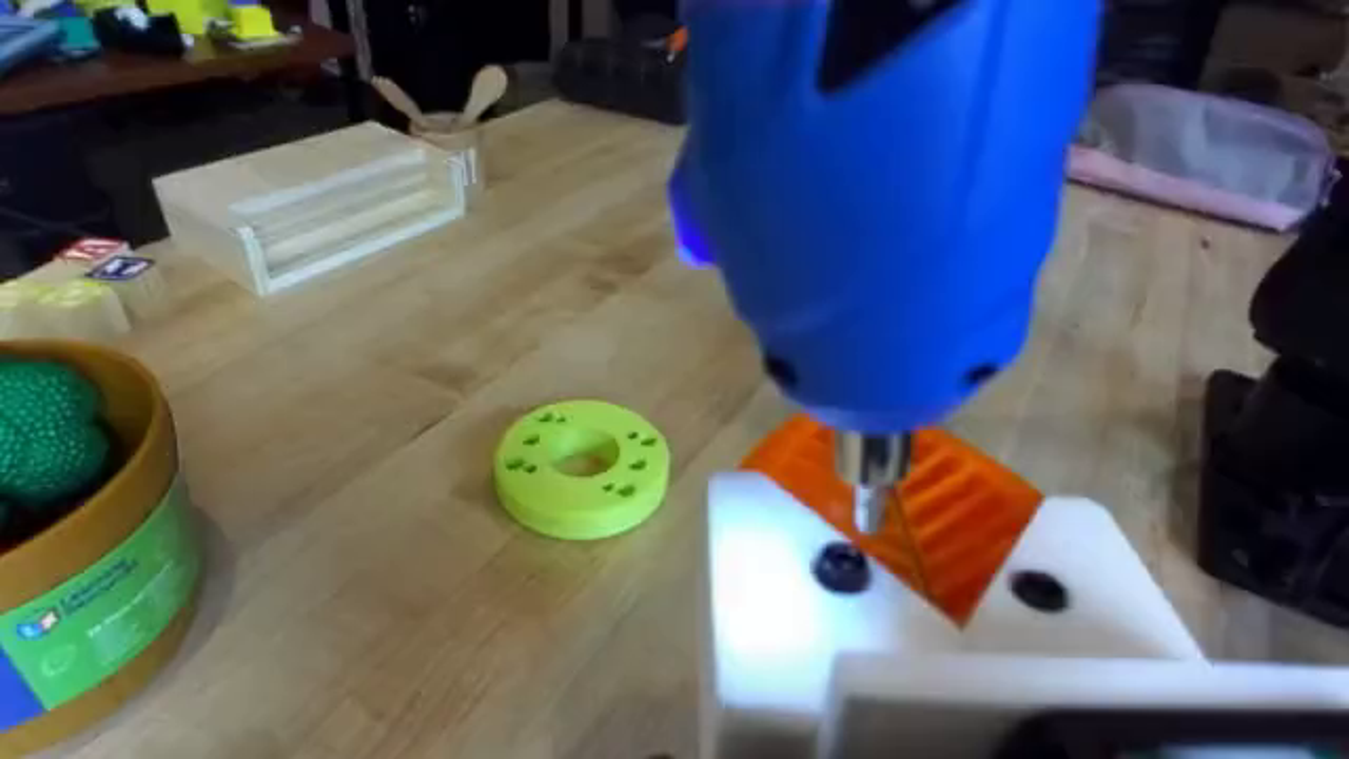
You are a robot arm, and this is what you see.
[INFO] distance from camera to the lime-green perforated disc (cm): 41.4
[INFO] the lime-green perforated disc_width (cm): 8.8
